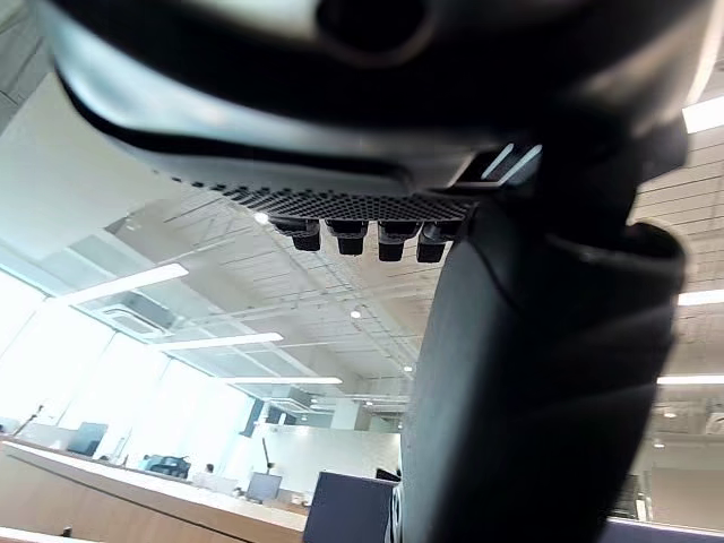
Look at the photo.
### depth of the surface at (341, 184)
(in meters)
0.062 meters

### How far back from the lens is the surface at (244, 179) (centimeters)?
6.1 centimeters

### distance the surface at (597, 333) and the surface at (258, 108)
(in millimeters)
56 millimeters

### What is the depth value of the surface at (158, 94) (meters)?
0.047 meters

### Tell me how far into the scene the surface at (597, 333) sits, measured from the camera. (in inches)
1.8 inches

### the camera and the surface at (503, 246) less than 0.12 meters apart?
yes

